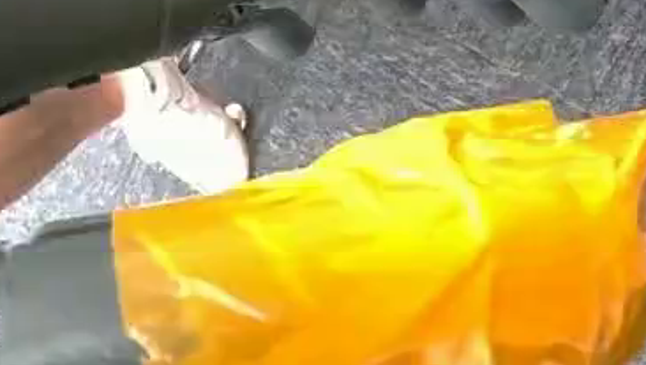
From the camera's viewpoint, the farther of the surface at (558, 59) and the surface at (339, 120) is the surface at (339, 120).
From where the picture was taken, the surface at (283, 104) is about 113.3 cm away.
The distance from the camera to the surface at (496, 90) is 89.9 cm.
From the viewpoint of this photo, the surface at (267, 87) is 116.4 cm away.
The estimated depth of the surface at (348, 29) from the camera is 108.1 cm.
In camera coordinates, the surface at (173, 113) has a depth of 107.1 cm.
